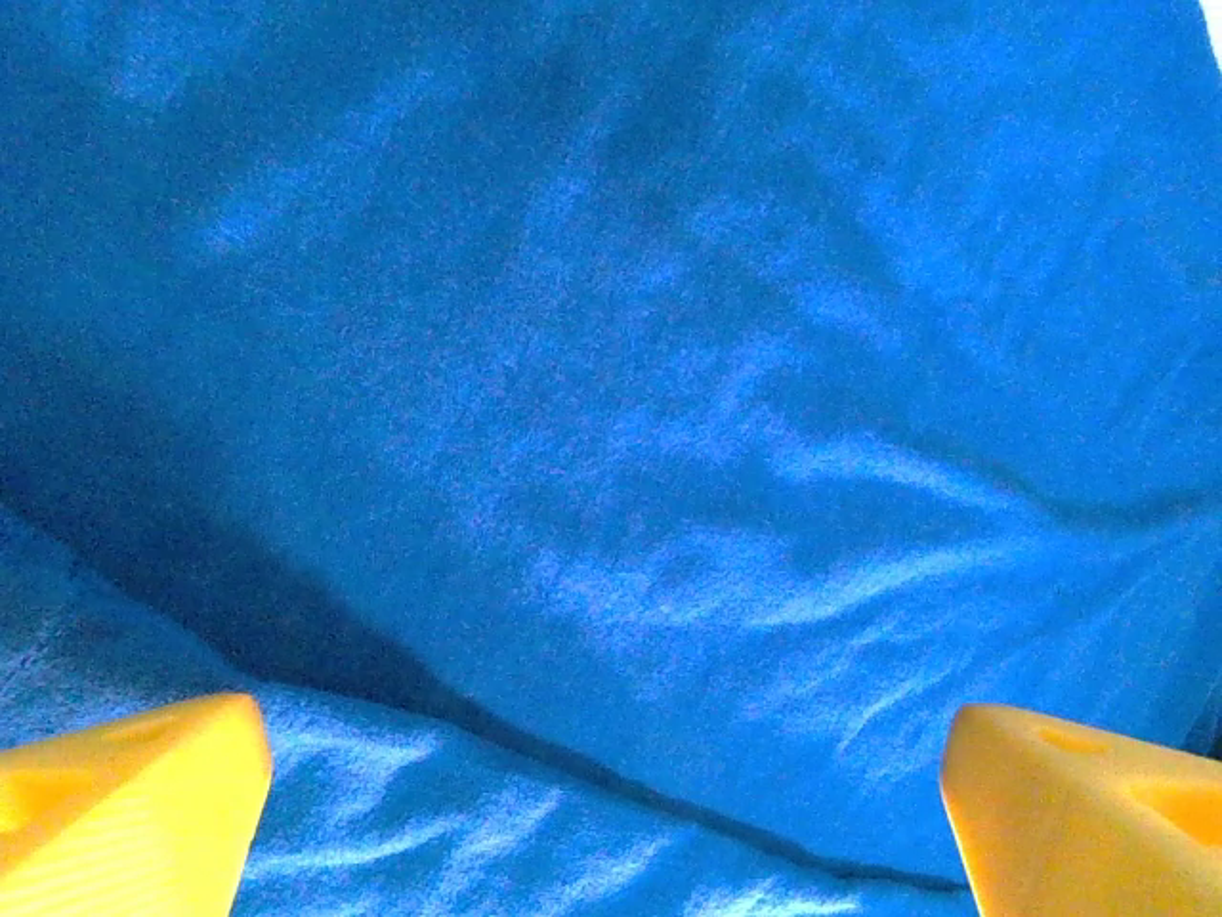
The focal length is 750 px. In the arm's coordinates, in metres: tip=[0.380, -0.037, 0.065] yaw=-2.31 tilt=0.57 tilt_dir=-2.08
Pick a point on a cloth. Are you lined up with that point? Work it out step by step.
Cloth: at (631, 440)
Going straight down, the gripper lands at: (462, 586)
Error right in the picture: about 0.034 m
Error up in the picture: about 0.021 m
Picture right, in the arm's axes = (cos(yaw), sin(yaw)) = (cos(-2.31), sin(-2.31)) = (-0.674, -0.739)
Picture up, in the arm's axes = (-sin(yaw), cos(yaw)) = (0.739, -0.674)
Move = error right * picture right + error up * picture up = 0.034 * (-0.674, -0.739) + 0.021 * (0.739, -0.674) = (-0.007, -0.039) m
Target = tip + move = (0.380, -0.037) + (-0.007, -0.039) = (0.373, -0.076) m
Length of the move = sqrt((-0.007)^2 + (-0.039)^2) = 0.040 m
Lined up (within 0.02 m)? 0.040 >= 0.02, so no
